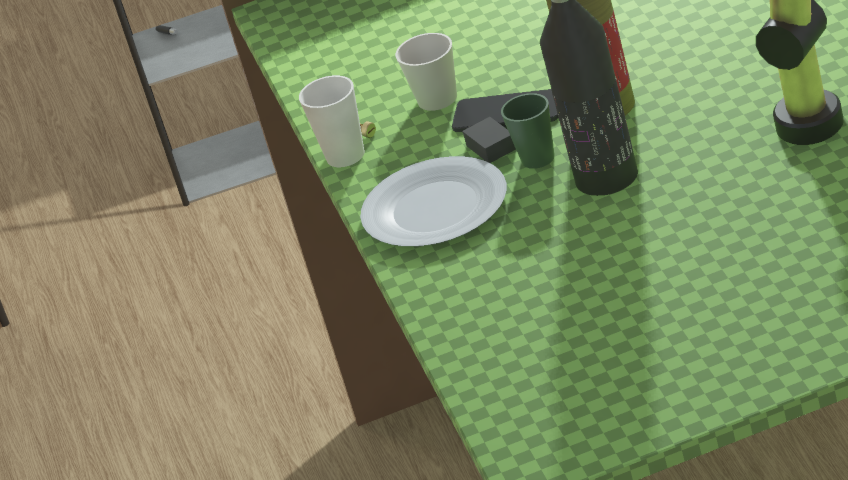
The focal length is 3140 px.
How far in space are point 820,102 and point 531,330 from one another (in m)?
0.532

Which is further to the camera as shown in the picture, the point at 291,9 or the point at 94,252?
the point at 94,252

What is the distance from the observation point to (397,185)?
4.399 m

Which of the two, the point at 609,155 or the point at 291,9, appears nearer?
the point at 609,155

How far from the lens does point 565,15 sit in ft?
13.589

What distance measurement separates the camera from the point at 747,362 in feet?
12.833

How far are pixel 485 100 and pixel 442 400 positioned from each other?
657 mm

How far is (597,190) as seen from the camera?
4277 mm

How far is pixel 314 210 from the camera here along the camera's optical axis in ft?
16.954

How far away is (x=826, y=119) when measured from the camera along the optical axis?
4242mm

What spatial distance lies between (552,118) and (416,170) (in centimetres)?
21.0

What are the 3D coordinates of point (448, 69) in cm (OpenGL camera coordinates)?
(3.5, 24.6, -452.2)

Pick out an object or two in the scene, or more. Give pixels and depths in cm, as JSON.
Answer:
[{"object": "cup", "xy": [429, 69], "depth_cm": 450.2}]

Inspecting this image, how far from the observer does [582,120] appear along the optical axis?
4.210 meters

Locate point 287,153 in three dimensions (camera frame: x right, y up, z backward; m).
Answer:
(-0.222, 0.141, -5.098)

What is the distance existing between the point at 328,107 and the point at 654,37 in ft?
1.664

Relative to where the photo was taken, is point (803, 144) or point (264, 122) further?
point (264, 122)

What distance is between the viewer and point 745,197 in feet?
13.771
